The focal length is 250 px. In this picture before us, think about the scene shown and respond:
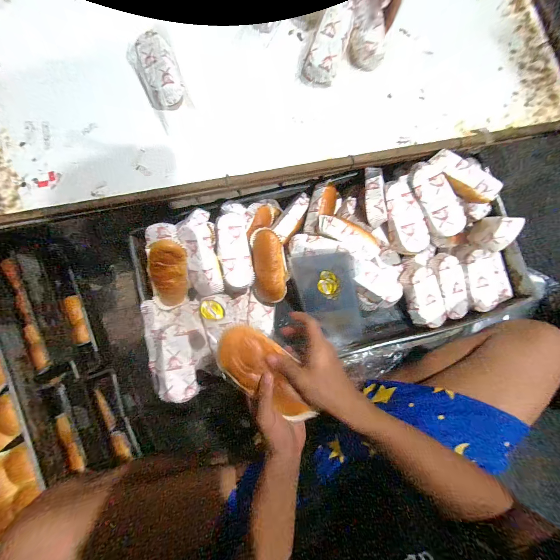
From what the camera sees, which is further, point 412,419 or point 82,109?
point 82,109

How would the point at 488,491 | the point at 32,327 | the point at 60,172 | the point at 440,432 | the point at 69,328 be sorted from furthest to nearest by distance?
the point at 69,328 → the point at 32,327 → the point at 60,172 → the point at 440,432 → the point at 488,491

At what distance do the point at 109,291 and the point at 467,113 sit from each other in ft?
3.131

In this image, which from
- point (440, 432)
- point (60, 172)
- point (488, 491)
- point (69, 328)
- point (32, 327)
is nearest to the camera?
point (488, 491)

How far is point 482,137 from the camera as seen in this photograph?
18.54 inches

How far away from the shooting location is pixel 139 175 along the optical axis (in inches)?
19.25

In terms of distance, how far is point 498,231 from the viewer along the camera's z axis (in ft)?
1.433

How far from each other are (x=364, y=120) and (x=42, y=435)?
85.7 cm

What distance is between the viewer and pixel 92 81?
0.547m

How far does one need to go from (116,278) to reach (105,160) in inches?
13.62

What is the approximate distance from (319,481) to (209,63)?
78.8 cm

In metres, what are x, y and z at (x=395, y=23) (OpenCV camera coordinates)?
(0.244, -0.542, 0.528)

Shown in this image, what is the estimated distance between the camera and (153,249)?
17.36 inches

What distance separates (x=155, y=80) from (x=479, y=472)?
2.571ft

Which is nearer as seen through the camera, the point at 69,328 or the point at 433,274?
the point at 433,274

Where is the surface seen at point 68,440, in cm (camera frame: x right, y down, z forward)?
(-42.3, 32.1, 49.8)

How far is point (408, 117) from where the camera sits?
19.57 inches

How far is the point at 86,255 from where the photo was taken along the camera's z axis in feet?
2.220

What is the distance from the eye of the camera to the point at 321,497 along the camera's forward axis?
0.381 meters

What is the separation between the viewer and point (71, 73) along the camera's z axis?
21.56 inches

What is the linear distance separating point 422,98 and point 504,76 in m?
0.176

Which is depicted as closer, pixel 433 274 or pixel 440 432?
pixel 440 432

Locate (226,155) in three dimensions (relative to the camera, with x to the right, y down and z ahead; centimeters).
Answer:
(-10.5, -24.6, 49.6)
